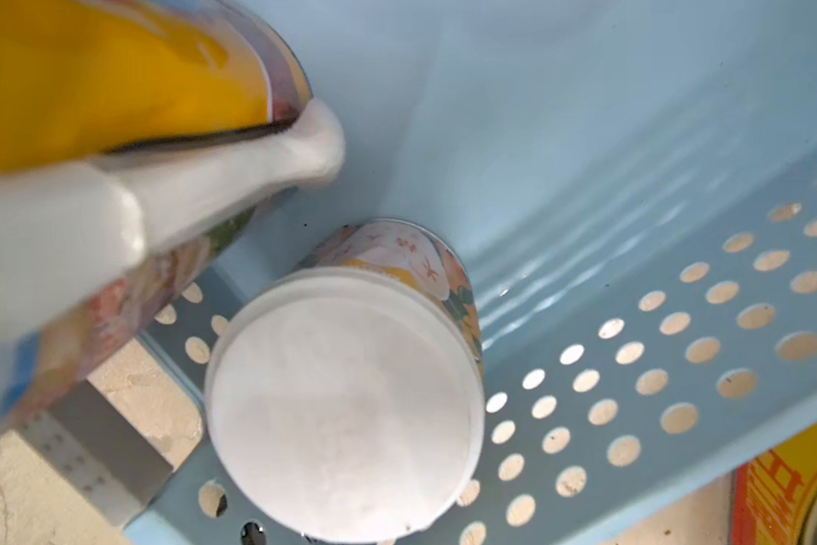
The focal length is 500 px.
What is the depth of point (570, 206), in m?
0.169
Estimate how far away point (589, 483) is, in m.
0.124
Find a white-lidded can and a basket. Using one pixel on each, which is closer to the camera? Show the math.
White-lidded can: pixel (344, 410), depth: about 11.1 cm
Basket: pixel (753, 301), depth: about 13.5 cm
Depths: 11.1 < 13.5
Closer to the camera: white-lidded can
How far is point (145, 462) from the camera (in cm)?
11.9
